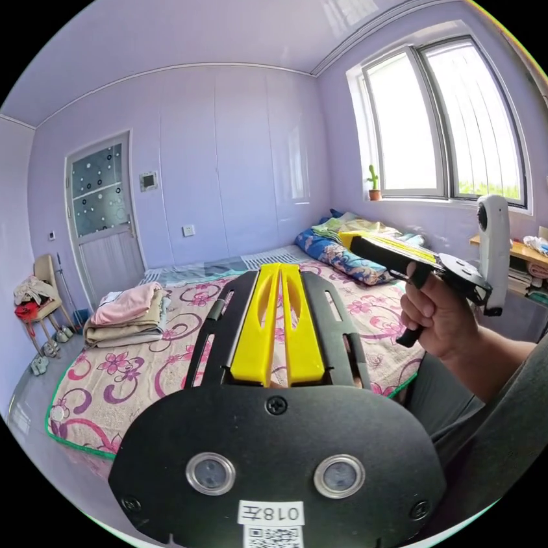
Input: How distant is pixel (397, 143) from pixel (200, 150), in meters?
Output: 1.941 meters.
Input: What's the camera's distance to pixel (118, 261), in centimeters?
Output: 160.3 centimeters.
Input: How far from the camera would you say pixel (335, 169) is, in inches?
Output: 77.2 inches.
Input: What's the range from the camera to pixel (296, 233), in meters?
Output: 2.162 meters.
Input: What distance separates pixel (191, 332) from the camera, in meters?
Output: 0.765 meters.
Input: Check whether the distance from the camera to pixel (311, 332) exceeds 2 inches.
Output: Yes.
